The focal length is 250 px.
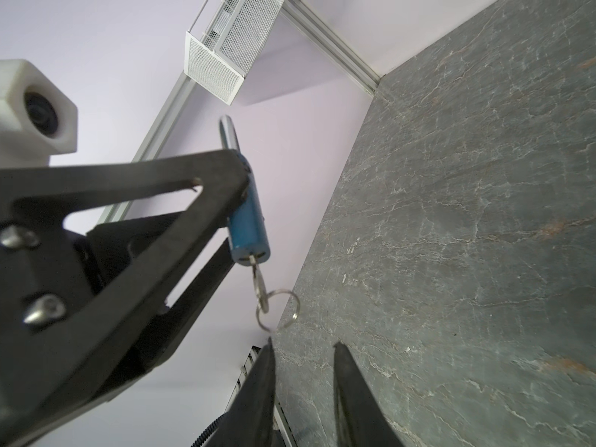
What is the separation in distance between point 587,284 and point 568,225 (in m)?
0.047

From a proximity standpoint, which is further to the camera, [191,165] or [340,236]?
[340,236]

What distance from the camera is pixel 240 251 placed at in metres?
0.091

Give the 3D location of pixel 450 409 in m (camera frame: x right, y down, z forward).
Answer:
(0.136, 0.155, 0.225)

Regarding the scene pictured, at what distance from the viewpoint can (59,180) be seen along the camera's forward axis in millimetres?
77

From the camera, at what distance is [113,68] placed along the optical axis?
488 millimetres

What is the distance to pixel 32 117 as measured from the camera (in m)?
0.115

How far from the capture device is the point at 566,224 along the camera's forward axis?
20.3 centimetres

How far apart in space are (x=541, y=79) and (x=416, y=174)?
0.539ft

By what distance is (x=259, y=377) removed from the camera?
8.1 centimetres

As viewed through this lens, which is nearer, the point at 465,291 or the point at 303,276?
the point at 465,291

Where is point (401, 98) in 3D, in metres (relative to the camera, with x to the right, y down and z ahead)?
(0.216, -0.243, 0.508)

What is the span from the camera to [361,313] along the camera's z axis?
1.196 ft

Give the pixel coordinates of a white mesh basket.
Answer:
(212, 73)

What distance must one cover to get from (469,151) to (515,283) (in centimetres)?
16.9

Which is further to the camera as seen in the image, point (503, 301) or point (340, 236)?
point (340, 236)

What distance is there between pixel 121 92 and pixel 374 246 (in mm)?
551

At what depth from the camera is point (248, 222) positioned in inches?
3.56
